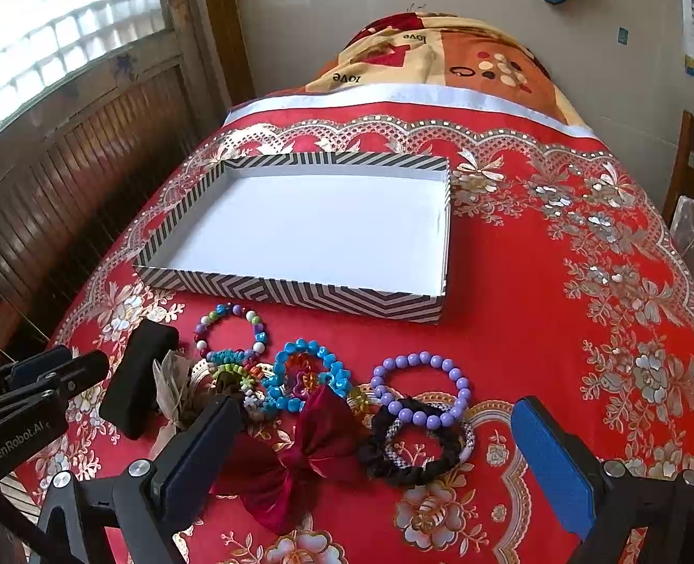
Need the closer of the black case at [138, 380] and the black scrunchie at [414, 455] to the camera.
the black scrunchie
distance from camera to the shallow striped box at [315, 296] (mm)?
260 mm
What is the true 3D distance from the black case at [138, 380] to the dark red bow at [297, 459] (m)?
0.153 m
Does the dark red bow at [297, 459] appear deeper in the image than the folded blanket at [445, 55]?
nope
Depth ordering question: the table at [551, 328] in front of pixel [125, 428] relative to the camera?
nope
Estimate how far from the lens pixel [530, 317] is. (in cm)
24.5 cm
